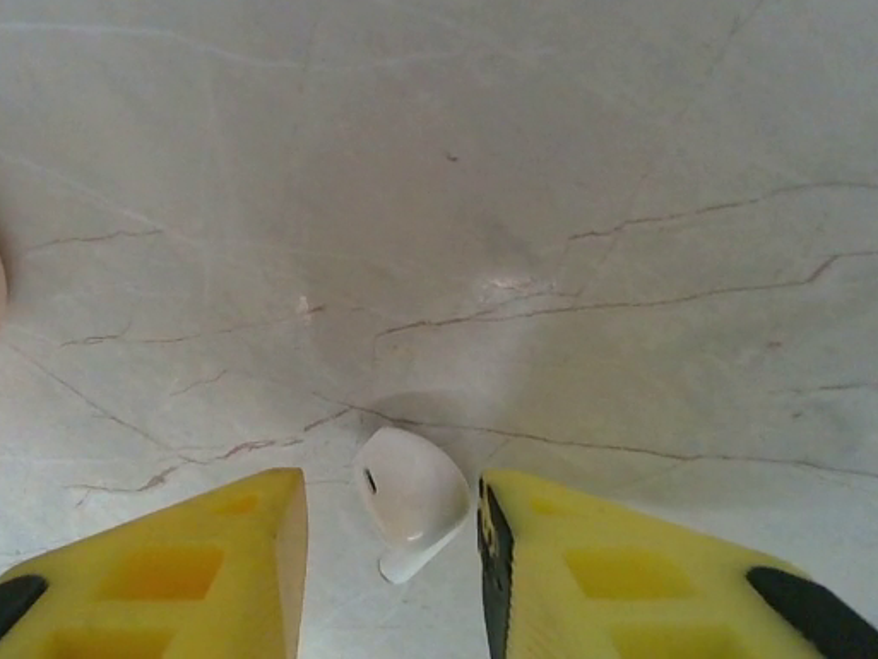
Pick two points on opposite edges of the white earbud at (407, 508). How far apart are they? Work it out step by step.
Actual size ≈ 1.8 cm
Endpoints: (356, 457), (444, 545)
Size in the image = √((444 − 356)² + (545 − 457)²) = 124 px
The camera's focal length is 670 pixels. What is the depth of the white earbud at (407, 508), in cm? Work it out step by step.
Distance from the camera = focal length × actual size ÷ size in the image = 670 × 1.8 ÷ 124 = 9.7 cm
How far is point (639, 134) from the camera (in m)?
0.066
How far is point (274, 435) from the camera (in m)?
0.104
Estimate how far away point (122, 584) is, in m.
0.067
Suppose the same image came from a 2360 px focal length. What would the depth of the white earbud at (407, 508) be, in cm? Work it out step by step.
Distance from the camera = focal length × actual size ÷ size in the image = 2360 × 1.8 ÷ 124 = 34.3 cm
